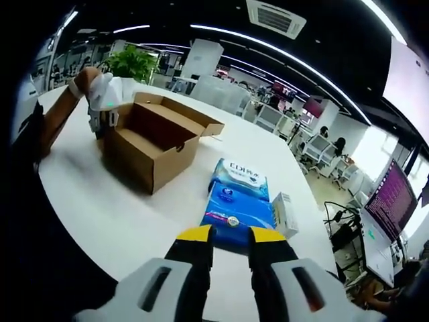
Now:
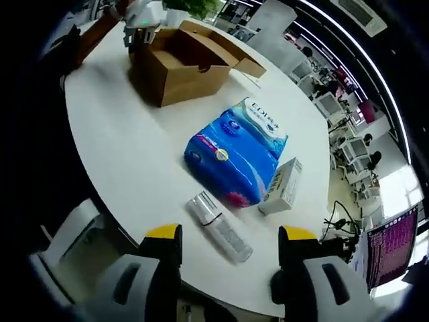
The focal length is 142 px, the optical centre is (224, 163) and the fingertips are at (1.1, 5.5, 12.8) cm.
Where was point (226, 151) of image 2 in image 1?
[234, 217]
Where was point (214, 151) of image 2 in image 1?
[226, 221]
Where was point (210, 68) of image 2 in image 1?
[184, 145]
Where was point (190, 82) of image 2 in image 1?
[172, 164]
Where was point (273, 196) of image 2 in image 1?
[280, 229]
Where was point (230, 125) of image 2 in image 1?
[225, 192]
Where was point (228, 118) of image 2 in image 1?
[220, 187]
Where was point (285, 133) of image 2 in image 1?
[264, 176]
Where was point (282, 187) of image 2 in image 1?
[283, 220]
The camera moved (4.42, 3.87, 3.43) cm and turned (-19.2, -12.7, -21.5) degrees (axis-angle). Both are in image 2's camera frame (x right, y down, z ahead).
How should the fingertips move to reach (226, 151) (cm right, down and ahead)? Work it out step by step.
Same point in image 1: (234, 217)
Lens distortion: small
With the camera's turn undone = (234, 217) rotated by (19.2, 12.7, 21.5) degrees = (253, 174)
Parallax in x = 253 − 226 = 27 px
Pixels from centre = 253 − 224 = 29 px
Depth = (focal length × move right − pixels from centre × move ahead) ÷ parallax = (142 × 4.42 − 29 × 3.43) ÷ 27 = (627.64 − 99.47) ÷ 27 = 528.17 ÷ 27 = 19.6 cm
Right of the camera = (x − centre x) × depth ÷ focal length = (226 − 224) × 19.6 ÷ 142 = 0.3 cm
Down from the camera = (y − centre y) × depth ÷ focal length = (151 − 163) × 19.6 ÷ 142 = -1.7 cm
From the fingertips = (right, down, depth) − fingertips = (0.3, -1.7, 19.6) − (1.1, 5.5, 12.8) = (-0.8, -7.2, 6.8) cm
Between the fingers? no
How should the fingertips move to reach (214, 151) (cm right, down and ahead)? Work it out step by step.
Same point in image 1: (226, 221)
Lens distortion: small
With the camera's turn undone = (226, 221) rotated by (19.2, 12.7, 21.5) degrees = (244, 174)
Parallax in x = 244 − 214 = 30 px
Pixels from centre = 244 − 224 = 20 px
Depth = (focal length × move right − pixels from centre × move ahead) ÷ parallax = (142 × 4.42 − 20 × 3.43) ÷ 30 = (627.64 − 68.6) ÷ 30 = 559.04 ÷ 30 = 18.6 cm
Right of the camera = (x − centre x) × depth ÷ focal length = (214 − 224) × 18.6 ÷ 142 = -1.3 cm
Down from the camera = (y − centre y) × depth ÷ focal length = (151 − 163) × 18.6 ÷ 142 = -1.6 cm
From the fingertips = (right, down, depth) − fingertips = (-1.3, -1.6, 18.6) − (1.1, 5.5, 12.8) = (-2.4, -7.1, 5.8) cm
Between the fingers? no
